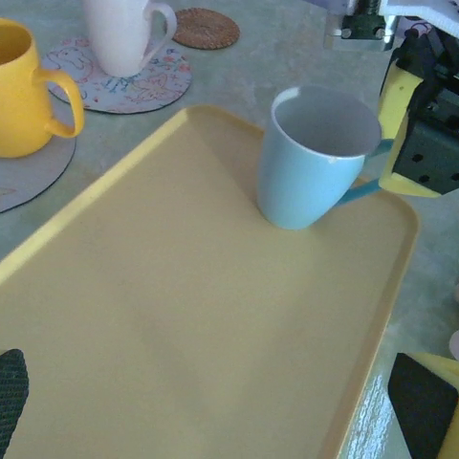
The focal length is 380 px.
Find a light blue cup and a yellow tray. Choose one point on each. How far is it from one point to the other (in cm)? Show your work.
Light blue cup: at (316, 158), depth: about 25.6 cm
Yellow tray: at (184, 316), depth: about 28.5 cm
Difference in the image plane: about 14.7 cm
Depth difference = 28.5 - 25.6 = 2.9 cm
Distance = sqrt(difference in the image plane^2 + depth difference^2) = sqrt(14.7^2 + 2.9^2) = 15.0 cm
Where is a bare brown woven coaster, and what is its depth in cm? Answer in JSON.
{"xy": [207, 27], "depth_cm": 54.1}
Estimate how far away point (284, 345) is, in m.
0.28
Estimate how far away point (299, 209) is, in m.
0.31
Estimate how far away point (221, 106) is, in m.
0.44
